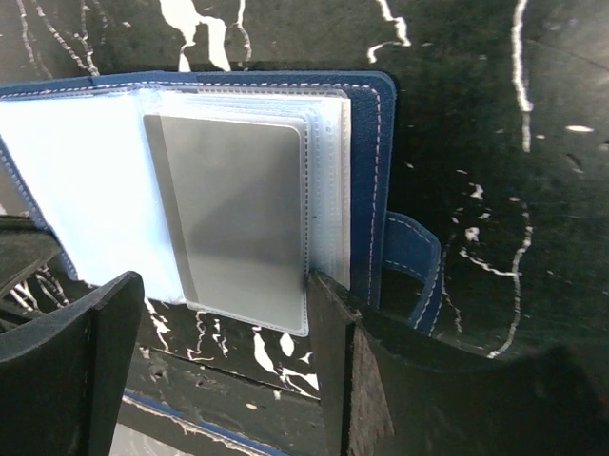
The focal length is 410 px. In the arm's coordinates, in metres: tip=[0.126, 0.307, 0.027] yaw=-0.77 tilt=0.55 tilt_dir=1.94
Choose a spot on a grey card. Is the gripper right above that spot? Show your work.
Grey card: pixel (226, 163)
Spot straight below the gripper: (233, 266)
Offset right in the image ≈ -0.002 m
Offset up in the image ≈ 0.042 m
Image right, in the arm's axes = (cos(yaw), sin(yaw)) = (cos(-0.77), sin(-0.77)) = (0.718, -0.696)
Image up, in the arm's axes = (-sin(yaw), cos(yaw)) = (0.696, 0.718)
Move = offset right × image right + offset up × image up = -0.002 × (0.718, -0.696) + 0.042 × (0.696, 0.718) = (0.028, 0.032) m
Goal = tip + move = (0.126, 0.307) + (0.028, 0.032) = (0.154, 0.339) m
Distance to move = √(0.028² + 0.032²) = 0.043 m
Lined up (within 0.02 m)? 0.043 ≥ 0.02, so no
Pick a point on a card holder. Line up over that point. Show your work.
Card holder: pixel (199, 178)
Spot straight below the gripper: (233, 266)
Offset right in the image ≈ -0.011 m
Offset up in the image ≈ 0.035 m
Image right, in the arm's axes = (cos(yaw), sin(yaw)) = (cos(-0.77), sin(-0.77)) = (0.718, -0.696)
Image up, in the arm's axes = (-sin(yaw), cos(yaw)) = (0.696, 0.718)
Move = offset right × image right + offset up × image up = -0.011 × (0.718, -0.696) + 0.035 × (0.696, 0.718) = (0.016, 0.033) m
Goal = tip + move = (0.126, 0.307) + (0.016, 0.033) = (0.142, 0.340) m
Distance to move = √(0.016² + 0.033²) = 0.037 m
Lined up to begin with (within 0.02 m)? 0.037 ≥ 0.02, so no
